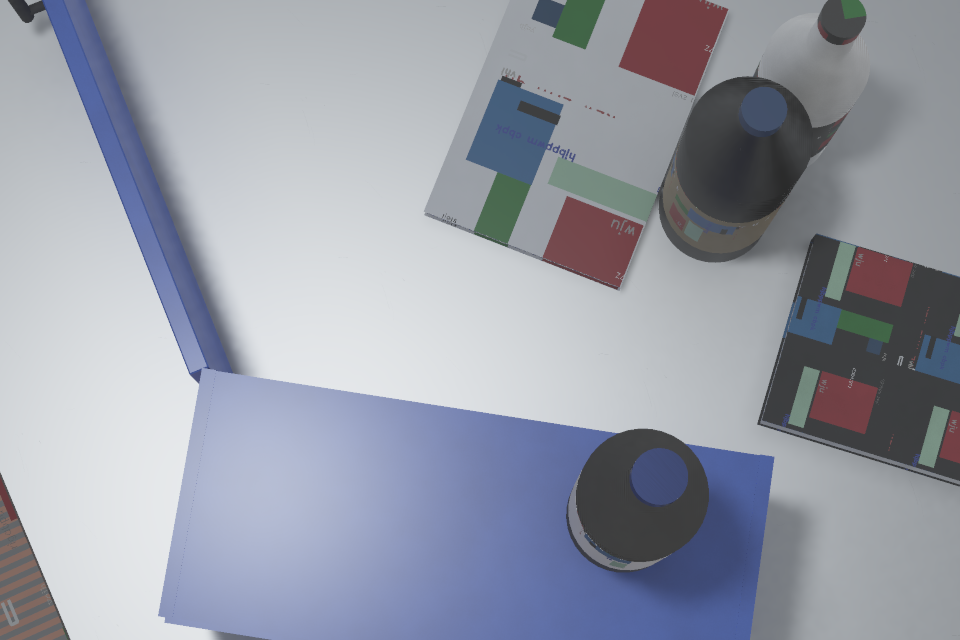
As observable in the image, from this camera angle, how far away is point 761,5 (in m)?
1.740

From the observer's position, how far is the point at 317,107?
1727mm

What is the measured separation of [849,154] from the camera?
5.644ft

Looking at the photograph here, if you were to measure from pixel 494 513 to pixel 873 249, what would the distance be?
1.474 feet

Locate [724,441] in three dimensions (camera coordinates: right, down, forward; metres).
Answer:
(0.191, 0.095, 1.684)

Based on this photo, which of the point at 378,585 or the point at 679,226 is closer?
the point at 378,585

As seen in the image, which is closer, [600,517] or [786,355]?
[600,517]

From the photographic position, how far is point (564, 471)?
1.437m

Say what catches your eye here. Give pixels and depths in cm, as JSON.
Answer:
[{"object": "book", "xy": [576, 128], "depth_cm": 170.8}]

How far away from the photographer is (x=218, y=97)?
5.670ft

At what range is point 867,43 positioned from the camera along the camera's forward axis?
1735 mm

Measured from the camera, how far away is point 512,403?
1.689 metres

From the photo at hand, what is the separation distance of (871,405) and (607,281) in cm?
22.6

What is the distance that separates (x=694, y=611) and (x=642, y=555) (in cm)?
19.8

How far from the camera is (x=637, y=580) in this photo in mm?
1425

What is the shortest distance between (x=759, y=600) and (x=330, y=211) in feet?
1.493

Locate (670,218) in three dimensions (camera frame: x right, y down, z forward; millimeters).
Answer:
(147, -78, 1657)

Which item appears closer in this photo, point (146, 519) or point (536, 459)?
point (536, 459)
